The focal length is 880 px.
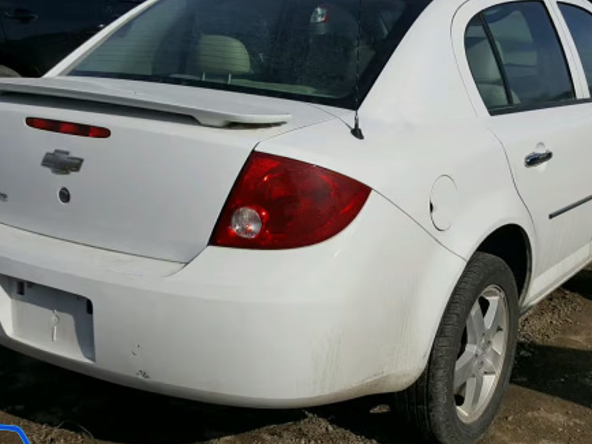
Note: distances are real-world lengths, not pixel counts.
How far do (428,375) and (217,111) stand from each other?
1.07 meters

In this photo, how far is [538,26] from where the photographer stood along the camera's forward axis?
3738 millimetres

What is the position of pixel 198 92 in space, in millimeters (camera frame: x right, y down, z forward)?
(-318, -424, 2901)

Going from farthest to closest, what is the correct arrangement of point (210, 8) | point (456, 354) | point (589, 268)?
point (589, 268) → point (210, 8) → point (456, 354)

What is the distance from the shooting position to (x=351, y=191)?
2.42 m

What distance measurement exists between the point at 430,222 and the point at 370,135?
0.31 meters

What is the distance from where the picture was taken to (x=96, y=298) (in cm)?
250

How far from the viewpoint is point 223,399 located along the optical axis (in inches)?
97.2

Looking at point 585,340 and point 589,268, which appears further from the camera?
point 589,268

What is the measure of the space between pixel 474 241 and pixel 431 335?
0.34 metres

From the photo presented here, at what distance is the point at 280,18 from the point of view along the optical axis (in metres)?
3.26

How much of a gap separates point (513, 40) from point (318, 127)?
1.31 meters

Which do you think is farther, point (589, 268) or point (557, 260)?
point (589, 268)

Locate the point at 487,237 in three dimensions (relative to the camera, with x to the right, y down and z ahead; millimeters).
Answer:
(644, 50, 2953)

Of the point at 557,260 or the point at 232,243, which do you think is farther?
the point at 557,260

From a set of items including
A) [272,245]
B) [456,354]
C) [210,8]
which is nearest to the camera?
[272,245]

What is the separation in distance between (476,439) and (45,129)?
177 cm

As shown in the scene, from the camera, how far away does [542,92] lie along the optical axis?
358 centimetres

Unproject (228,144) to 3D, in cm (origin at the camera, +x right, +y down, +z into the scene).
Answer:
(-18, -21, 242)

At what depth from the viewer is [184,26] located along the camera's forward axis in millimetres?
3438

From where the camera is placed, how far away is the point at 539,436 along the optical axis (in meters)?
3.17

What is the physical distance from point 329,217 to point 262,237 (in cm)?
19

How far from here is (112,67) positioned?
3.39 m
